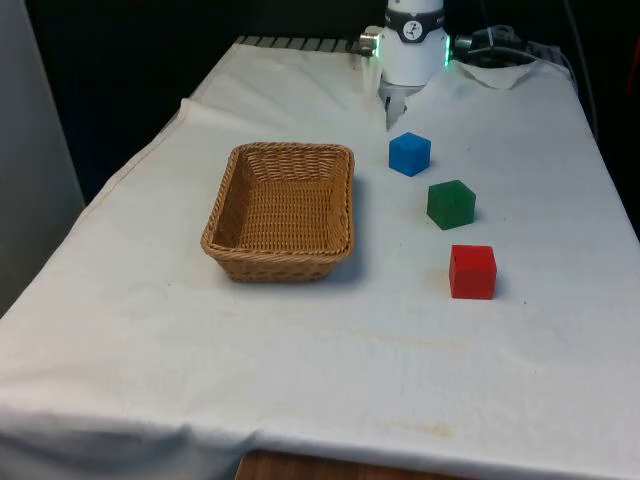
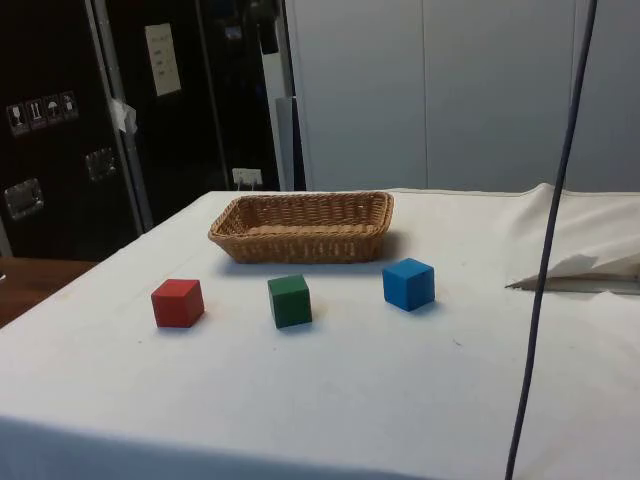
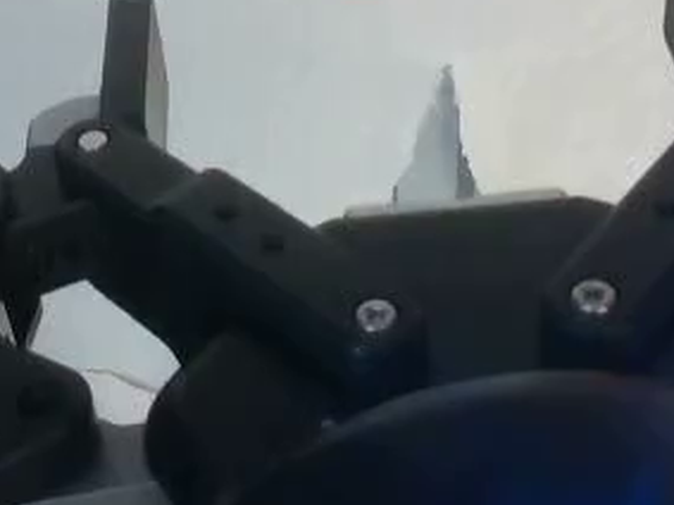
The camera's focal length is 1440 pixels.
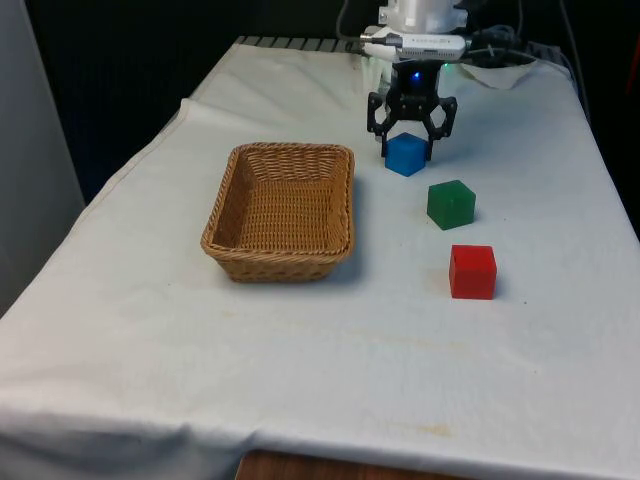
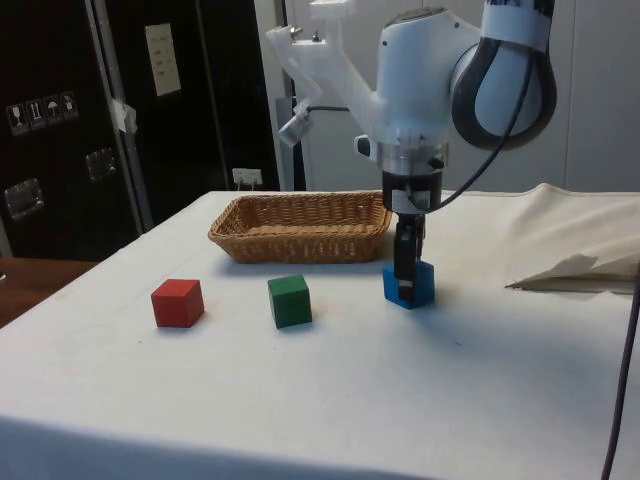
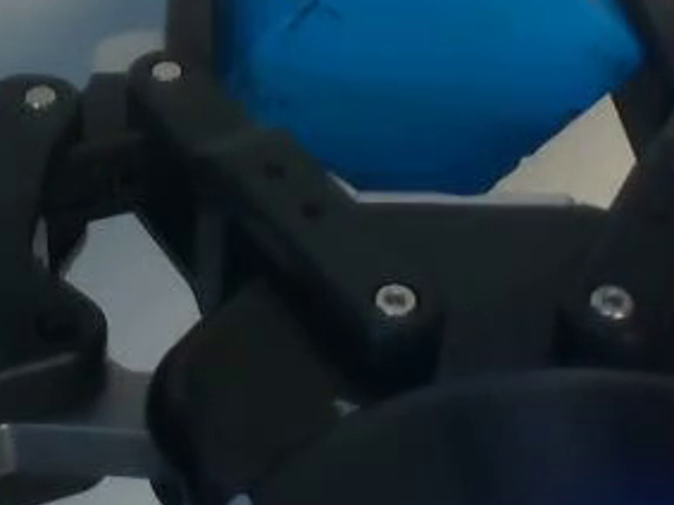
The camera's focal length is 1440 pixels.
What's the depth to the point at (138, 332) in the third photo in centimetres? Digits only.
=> 84.4
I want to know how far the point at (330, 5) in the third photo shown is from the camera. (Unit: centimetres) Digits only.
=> 66.8
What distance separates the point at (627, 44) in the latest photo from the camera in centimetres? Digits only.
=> 22.1
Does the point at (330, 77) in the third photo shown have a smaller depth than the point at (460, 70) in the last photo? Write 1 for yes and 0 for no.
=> 0
